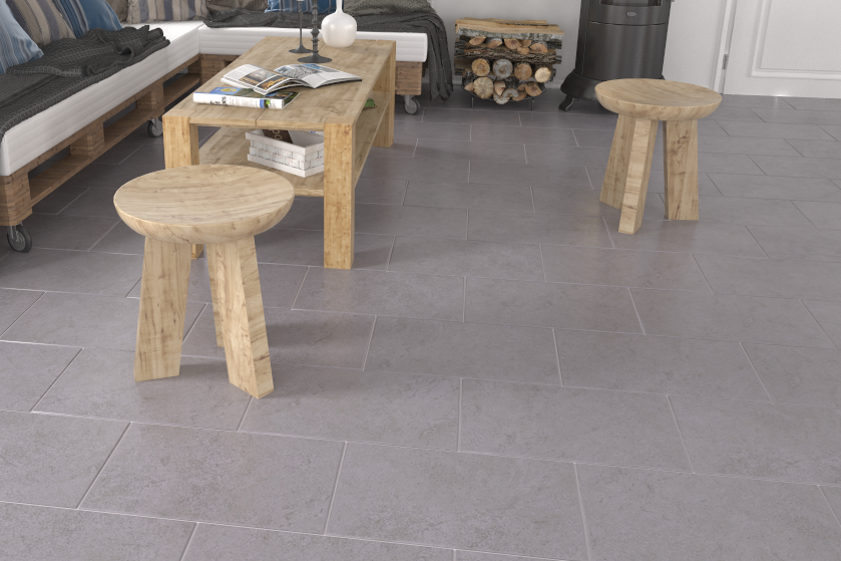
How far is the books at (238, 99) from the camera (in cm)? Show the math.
Edges: (193, 93), (291, 101)
Real size ~ 32.9 cm
Size in pixels = sqrt((291 - 193)**2 + (101 - 93)**2) = 98 px
Focal length ~ 890 px
Distance = focal length * real size / size in pixels = 890 * 32.9 / 98 = 298.8 cm
